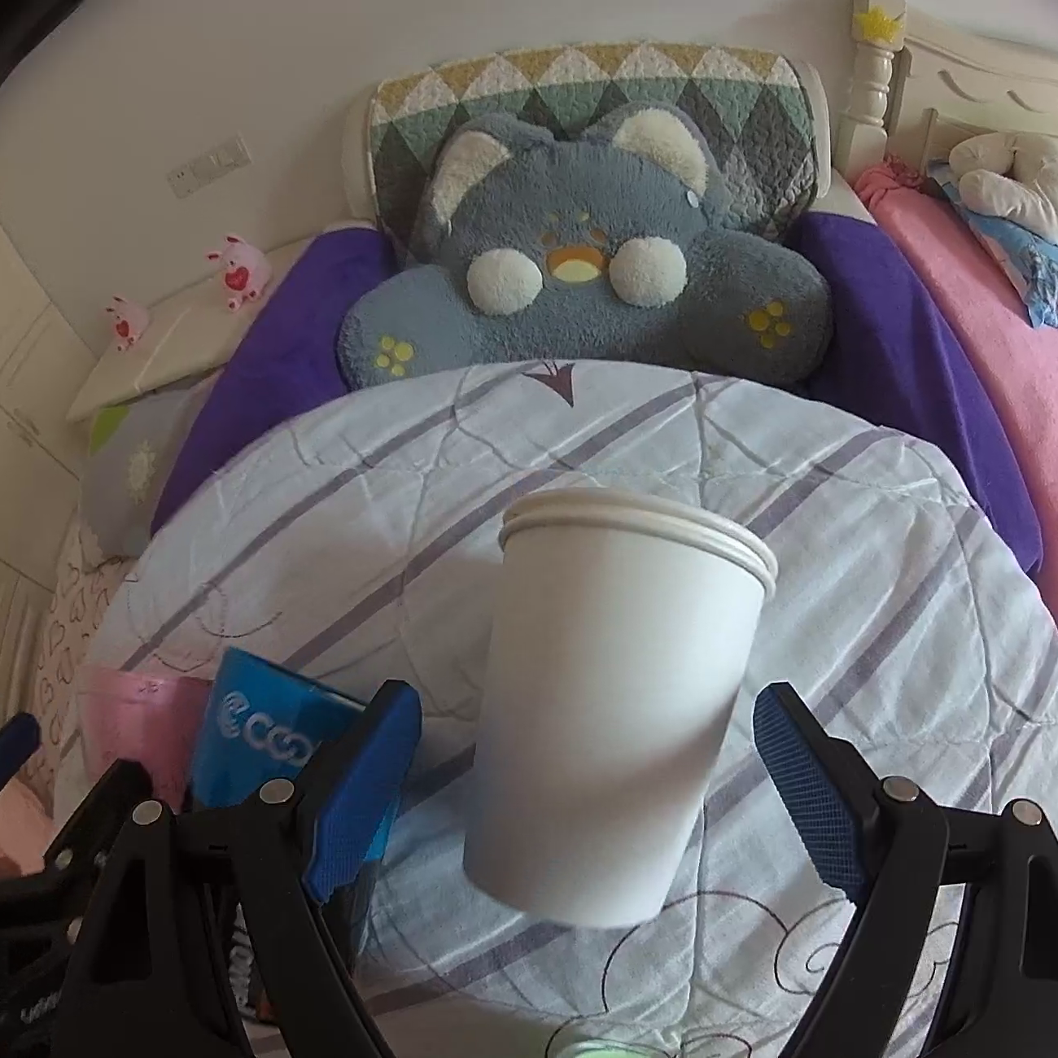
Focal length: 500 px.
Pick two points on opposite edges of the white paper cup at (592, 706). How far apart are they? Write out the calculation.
True size ≈ 5.5 cm
Opposite edges: (485, 684), (724, 734)
Size in pixels = √((724 − 485)² + (734 − 684)²) = 244 px
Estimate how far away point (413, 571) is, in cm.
17.6
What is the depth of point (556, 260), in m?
0.532
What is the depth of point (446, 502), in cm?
18.7
